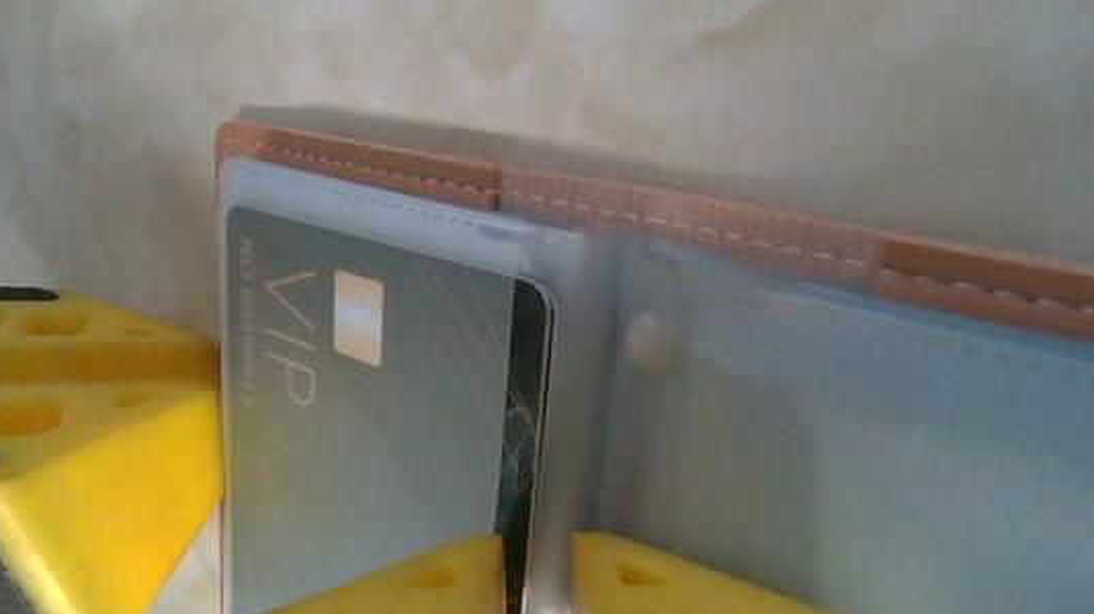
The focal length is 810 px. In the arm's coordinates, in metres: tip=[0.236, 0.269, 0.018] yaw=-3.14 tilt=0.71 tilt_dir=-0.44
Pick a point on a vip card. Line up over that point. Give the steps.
Vip card: pixel (382, 424)
Spot straight below the gripper: (540, 572)
Gap right in the picture ≈ -0.022 m
Gap up in the picture ≈ 0.014 m
Picture right, in the arm's axes = (cos(yaw), sin(yaw)) = (cos(-3.14), sin(-3.14)) = (-1.000, -0.002)
Picture up, in the arm's axes = (-sin(yaw), cos(yaw)) = (0.002, -1.000)
Move = gap right * picture right + gap up * picture up = -0.022 * (-1.000, -0.002) + 0.014 * (0.002, -1.000) = (0.022, -0.014) m
New position = tip + move = (0.236, 0.269) + (0.022, -0.014) = (0.258, 0.255) m
Distance to move = sqrt(0.022^2 + (-0.014)^2) = 0.026 m
Lined up before moving (within 0.02 m)? 0.026 >= 0.02, so no
